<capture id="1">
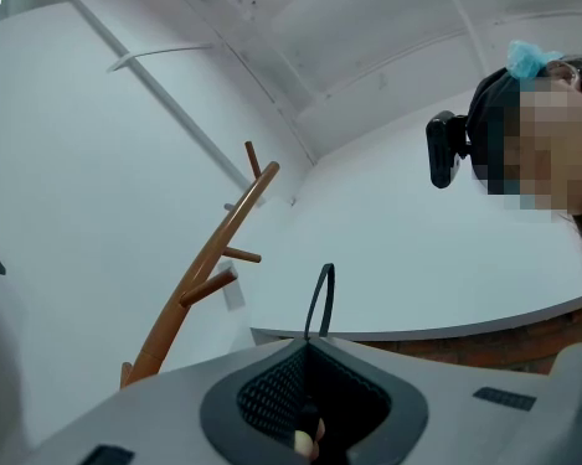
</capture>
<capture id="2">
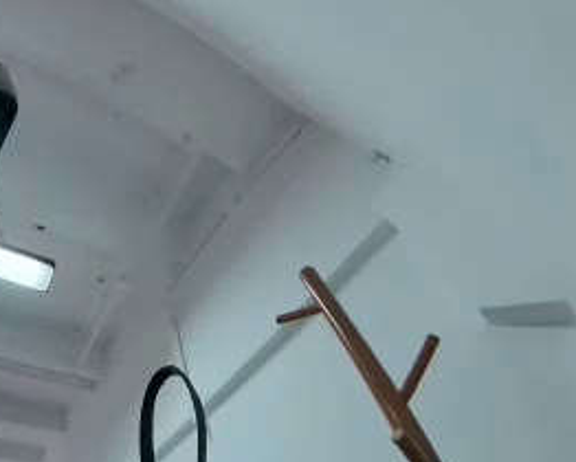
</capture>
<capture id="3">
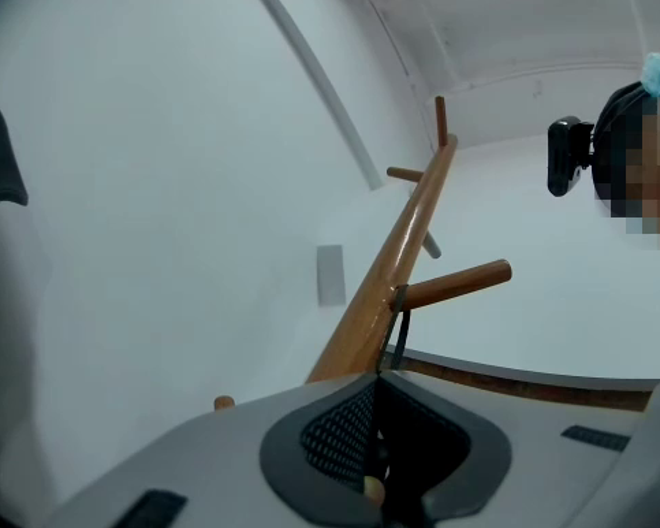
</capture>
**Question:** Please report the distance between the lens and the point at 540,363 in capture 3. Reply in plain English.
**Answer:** Maybe 26.9 centimetres.

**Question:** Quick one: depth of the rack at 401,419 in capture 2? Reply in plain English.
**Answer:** Close to 35.0 centimetres.

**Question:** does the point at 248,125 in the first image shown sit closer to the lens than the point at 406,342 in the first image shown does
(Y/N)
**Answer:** N

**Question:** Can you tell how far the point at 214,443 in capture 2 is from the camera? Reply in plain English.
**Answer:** I'd estimate 128.8 centimetres.

